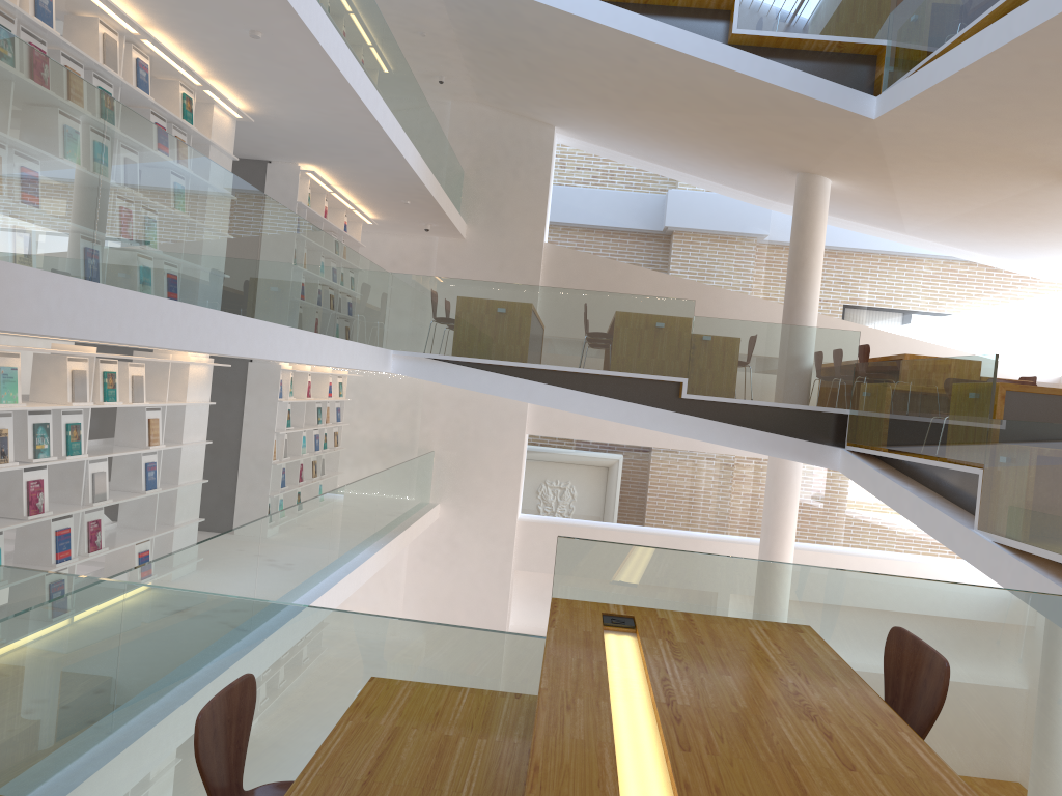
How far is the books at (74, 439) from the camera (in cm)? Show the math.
Opposite edges: (73, 422), (74, 456)
Real size ~ 20.9 cm
Size in the image = sqrt((74 - 73)**2 + (456 - 422)**2) = 34 px
Focal length ~ 920 px
Depth = focal length * real size / size in the image = 920 * 20.9 / 34 = 565.5 cm
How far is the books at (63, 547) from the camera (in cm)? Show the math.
Opposite edges: (62, 528), (63, 562)
Real size ~ 21.1 cm
Size in the image = sqrt((63 - 62)**2 + (562 - 528)**2) = 34 px
Depth = focal length * real size / size in the image = 920 * 21.1 / 34 = 570.9 cm
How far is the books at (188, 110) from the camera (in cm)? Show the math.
Opposite edges: (187, 93), (188, 122)
Real size ~ 21.3 cm
Size in the image = sqrt((188 - 187)**2 + (122 - 93)**2) = 29 px
Depth = focal length * real size / size in the image = 920 * 21.3 / 29 = 675.7 cm
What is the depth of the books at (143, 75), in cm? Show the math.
Opposite edges: (138, 57), (147, 94)
Real size ~ 25.0 cm
Size in the image = sqrt((147 - 138)**2 + (94 - 57)**2) = 38 px
Depth = focal length * real size / size in the image = 920 * 25.0 / 38 = 605.3 cm
